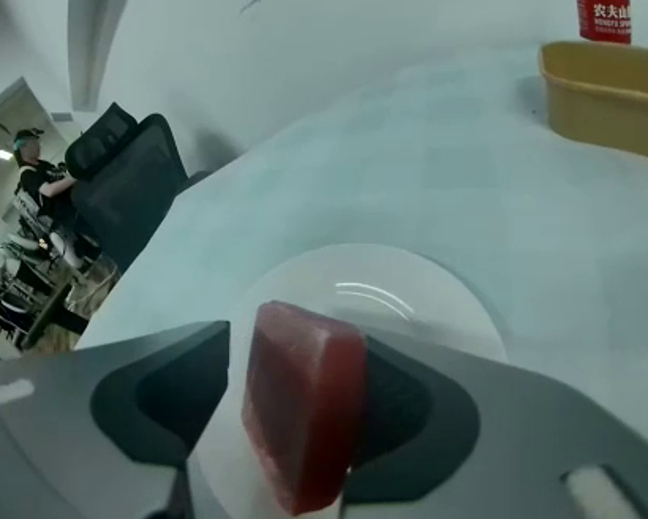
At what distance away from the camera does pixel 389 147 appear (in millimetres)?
206

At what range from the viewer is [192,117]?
84.0cm

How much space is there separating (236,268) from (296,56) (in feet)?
1.797

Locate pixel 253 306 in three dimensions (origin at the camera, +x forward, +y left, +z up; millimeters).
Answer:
(151, 45, -31)

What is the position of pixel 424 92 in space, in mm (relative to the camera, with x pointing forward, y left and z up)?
(240, -130, 195)

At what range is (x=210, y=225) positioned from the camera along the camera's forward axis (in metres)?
0.255

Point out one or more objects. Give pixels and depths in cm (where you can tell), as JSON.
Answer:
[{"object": "yellow tub", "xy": [642, 103]}, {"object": "plate", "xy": [421, 290], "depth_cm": 11.9}]

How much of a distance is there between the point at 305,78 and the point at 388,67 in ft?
0.707

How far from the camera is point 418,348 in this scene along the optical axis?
0.108 meters

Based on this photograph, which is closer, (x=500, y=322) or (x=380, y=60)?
(x=500, y=322)

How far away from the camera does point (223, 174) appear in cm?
33.3

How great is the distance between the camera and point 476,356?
0.092 meters

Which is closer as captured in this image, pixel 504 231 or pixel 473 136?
pixel 504 231

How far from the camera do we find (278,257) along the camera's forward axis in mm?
182

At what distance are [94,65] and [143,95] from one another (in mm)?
590

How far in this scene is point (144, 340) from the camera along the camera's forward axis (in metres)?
0.062

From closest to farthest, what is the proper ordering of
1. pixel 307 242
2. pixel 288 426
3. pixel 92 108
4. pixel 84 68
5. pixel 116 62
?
pixel 288 426 < pixel 307 242 < pixel 116 62 < pixel 84 68 < pixel 92 108

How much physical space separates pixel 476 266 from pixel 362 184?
0.110m
